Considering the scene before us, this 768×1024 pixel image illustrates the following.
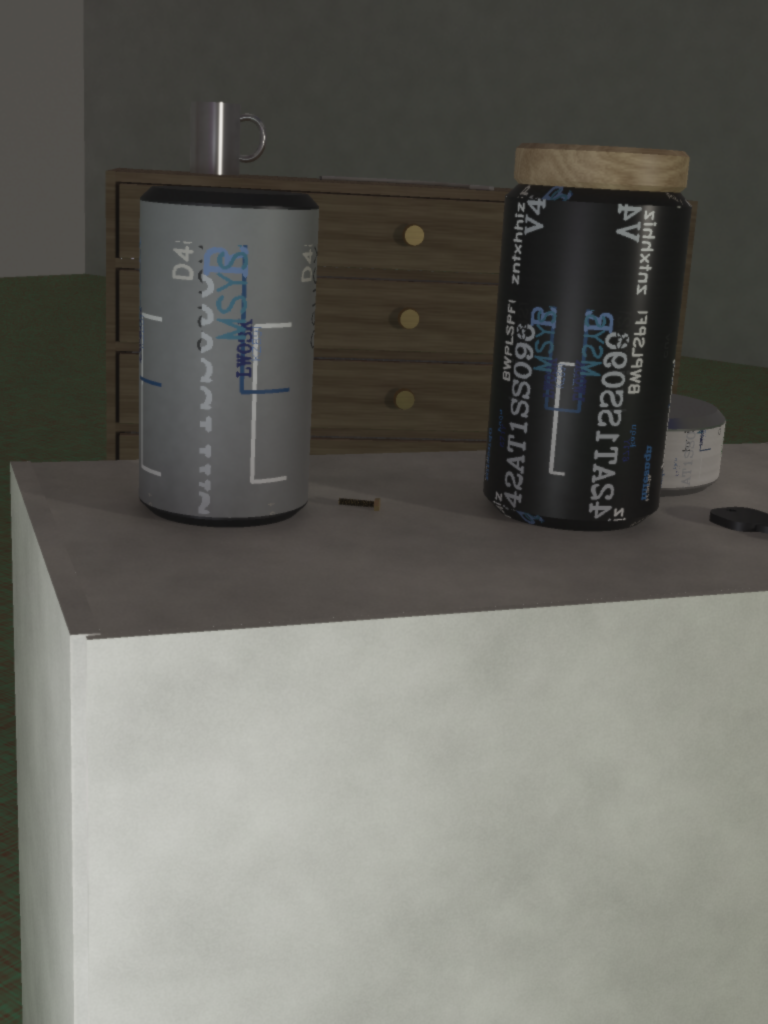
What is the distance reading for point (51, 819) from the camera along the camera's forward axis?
0.45 m

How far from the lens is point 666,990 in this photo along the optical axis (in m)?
0.48

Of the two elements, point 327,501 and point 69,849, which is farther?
point 327,501

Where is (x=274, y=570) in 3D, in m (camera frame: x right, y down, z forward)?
(-0.037, 0.020, 0.442)

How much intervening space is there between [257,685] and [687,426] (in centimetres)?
25.6

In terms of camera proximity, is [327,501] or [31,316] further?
[31,316]

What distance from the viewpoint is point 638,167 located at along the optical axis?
1.551ft

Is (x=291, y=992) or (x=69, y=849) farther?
(x=291, y=992)

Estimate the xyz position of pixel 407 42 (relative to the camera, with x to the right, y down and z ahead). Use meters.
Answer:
(0.083, -1.659, 4.613)

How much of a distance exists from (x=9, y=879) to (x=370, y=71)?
4.17 meters

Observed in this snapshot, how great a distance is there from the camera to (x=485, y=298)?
5.471 feet

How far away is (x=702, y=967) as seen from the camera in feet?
1.59

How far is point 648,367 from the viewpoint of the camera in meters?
0.49

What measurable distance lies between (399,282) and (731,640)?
49.12 inches

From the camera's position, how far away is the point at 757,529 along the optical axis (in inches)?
20.55

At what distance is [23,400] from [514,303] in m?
2.55

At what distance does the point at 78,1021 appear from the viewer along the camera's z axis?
1.330ft
